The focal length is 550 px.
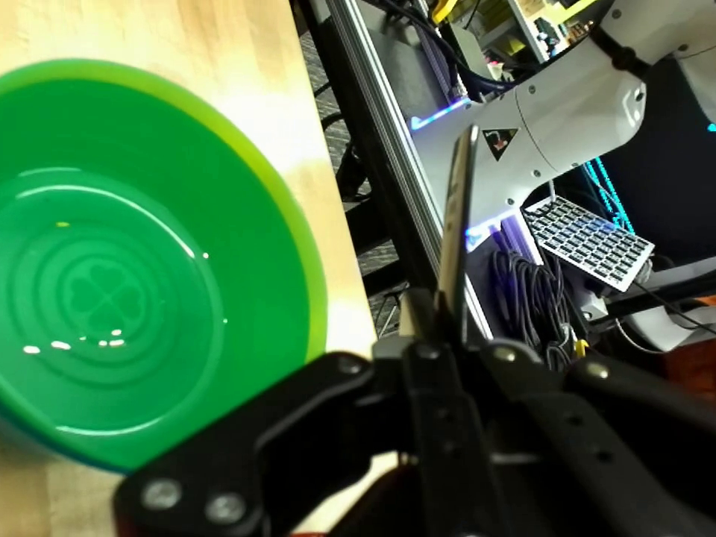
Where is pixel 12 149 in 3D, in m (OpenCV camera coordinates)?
(-0.098, -0.034, 0.152)

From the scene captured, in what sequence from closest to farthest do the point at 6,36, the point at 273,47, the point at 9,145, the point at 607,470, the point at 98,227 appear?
the point at 607,470 → the point at 9,145 → the point at 98,227 → the point at 6,36 → the point at 273,47

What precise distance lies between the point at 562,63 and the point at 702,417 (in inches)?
21.66

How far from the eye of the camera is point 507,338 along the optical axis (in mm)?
692

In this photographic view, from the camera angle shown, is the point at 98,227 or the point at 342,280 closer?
the point at 98,227

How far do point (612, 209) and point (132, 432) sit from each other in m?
1.120

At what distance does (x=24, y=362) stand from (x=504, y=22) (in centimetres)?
337.2

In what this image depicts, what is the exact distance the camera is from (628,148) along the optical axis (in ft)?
3.642

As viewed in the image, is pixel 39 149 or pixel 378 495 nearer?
pixel 378 495

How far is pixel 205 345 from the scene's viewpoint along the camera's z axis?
203 millimetres

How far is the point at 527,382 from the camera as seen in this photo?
0.378ft

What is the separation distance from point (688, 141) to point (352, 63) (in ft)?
2.406

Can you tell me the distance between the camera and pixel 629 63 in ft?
1.747

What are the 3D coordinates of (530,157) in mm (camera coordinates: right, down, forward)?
(186, -120, 598)

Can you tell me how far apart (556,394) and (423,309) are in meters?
0.052

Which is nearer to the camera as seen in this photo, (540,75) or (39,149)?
(39,149)

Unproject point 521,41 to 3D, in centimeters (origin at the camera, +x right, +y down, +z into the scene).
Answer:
(88.7, -123.5, 301.1)

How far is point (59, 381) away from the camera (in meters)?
0.162

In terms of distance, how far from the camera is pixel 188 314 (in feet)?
0.668

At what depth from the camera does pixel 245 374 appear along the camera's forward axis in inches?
7.76

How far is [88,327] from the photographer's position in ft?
0.576

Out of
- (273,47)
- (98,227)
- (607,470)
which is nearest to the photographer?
(607,470)

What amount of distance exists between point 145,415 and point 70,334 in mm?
36
